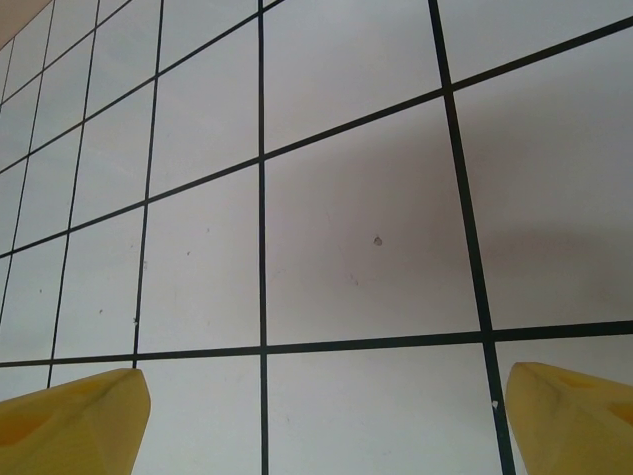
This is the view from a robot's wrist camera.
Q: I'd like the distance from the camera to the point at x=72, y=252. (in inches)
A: 11.9 inches
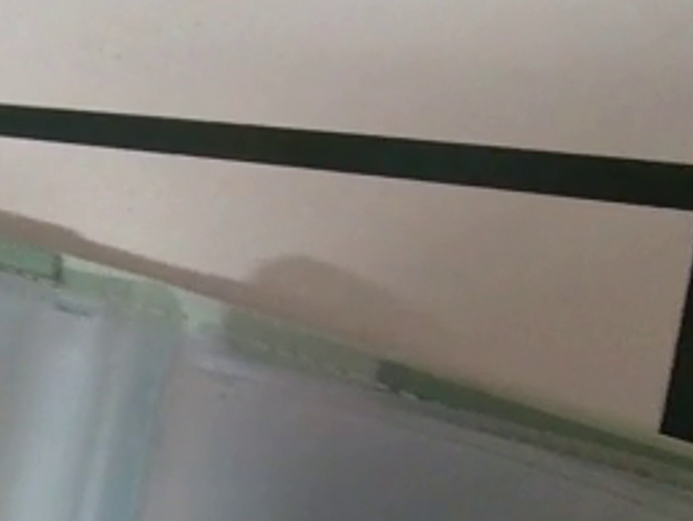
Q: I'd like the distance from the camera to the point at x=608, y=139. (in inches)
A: 3.9 inches
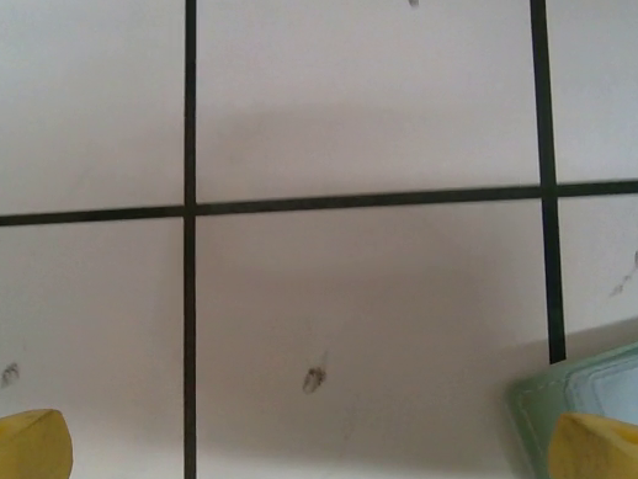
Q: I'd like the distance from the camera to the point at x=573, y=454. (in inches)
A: 3.4 inches
